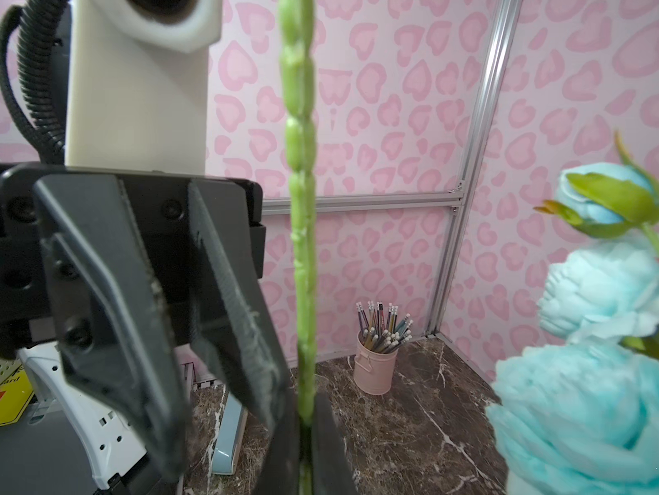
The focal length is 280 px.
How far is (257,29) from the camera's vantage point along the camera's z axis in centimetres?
50.3

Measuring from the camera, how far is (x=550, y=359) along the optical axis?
12.8 cm

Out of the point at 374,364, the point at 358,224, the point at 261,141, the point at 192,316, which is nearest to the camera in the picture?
the point at 192,316

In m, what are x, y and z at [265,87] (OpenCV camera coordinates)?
(-0.128, -0.294, 0.540)

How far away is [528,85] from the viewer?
0.642 m

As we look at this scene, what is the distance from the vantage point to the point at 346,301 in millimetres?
804

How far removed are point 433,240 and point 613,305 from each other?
73.2cm

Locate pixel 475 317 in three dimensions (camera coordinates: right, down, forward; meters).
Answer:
(0.394, 0.179, 0.810)

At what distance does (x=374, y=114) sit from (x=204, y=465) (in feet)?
2.429

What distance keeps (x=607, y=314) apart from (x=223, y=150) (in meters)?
0.578

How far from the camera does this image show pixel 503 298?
731 mm

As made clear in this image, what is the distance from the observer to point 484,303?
77.9 centimetres

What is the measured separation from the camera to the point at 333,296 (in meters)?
0.780

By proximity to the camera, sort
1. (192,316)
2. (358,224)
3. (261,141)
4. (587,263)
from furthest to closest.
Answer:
(358,224) > (261,141) > (587,263) > (192,316)

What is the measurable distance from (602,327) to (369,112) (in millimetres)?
596

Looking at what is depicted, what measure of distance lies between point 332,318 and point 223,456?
0.419m

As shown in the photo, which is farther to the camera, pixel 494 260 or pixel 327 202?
pixel 494 260

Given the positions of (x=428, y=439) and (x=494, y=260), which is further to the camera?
(x=494, y=260)

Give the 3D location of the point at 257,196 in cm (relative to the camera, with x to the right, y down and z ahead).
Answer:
(-3.7, -2.4, 13.9)

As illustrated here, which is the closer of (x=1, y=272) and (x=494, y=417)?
(x=1, y=272)

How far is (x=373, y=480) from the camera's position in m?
0.504

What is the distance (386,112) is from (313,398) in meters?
0.669

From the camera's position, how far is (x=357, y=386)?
681 millimetres
